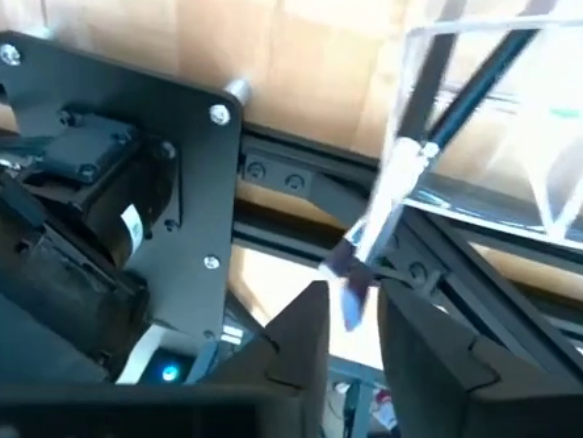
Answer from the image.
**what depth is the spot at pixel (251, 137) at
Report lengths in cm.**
About 21.1 cm

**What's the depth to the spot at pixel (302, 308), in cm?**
About 8.5 cm

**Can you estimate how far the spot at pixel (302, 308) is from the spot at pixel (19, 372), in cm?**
About 8.9 cm

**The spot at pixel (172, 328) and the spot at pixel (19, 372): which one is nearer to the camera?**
The spot at pixel (19, 372)

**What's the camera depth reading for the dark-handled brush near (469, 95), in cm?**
About 12.2 cm

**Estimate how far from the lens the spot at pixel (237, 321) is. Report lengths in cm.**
About 31.6 cm

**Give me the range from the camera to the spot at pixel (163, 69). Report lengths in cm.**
About 21.5 cm

